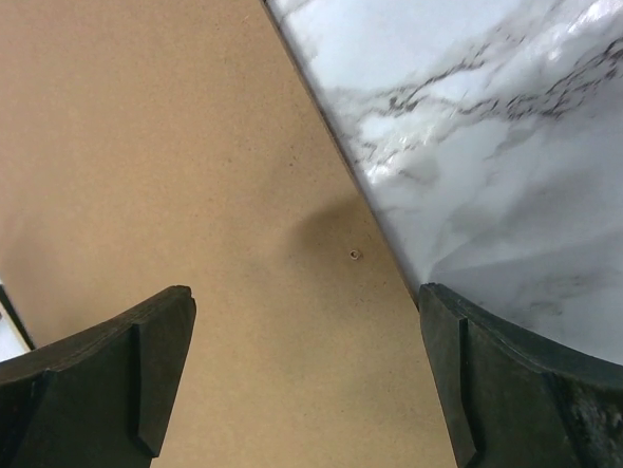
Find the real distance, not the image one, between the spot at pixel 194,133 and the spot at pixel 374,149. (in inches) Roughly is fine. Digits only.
3
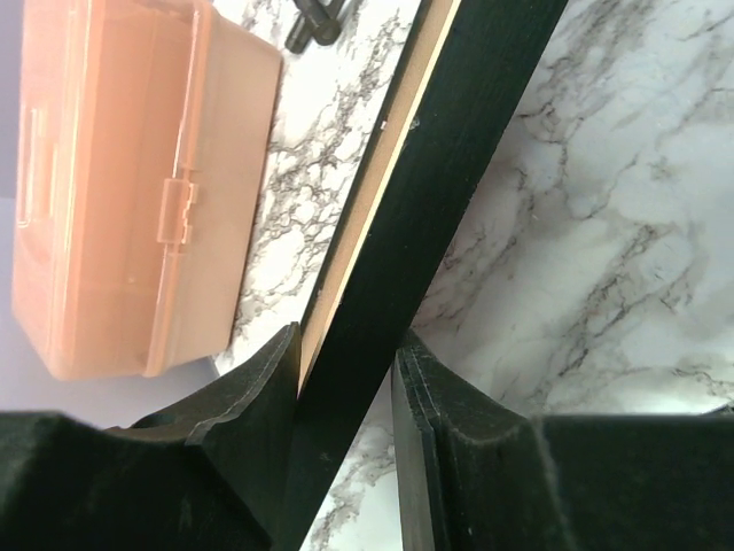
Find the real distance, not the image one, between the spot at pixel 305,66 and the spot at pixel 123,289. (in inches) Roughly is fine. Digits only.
13
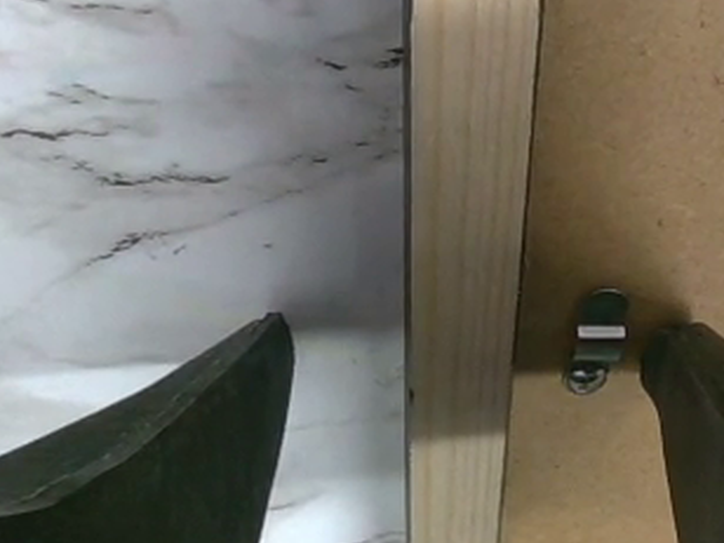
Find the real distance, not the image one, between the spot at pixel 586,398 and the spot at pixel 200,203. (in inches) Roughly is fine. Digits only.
3
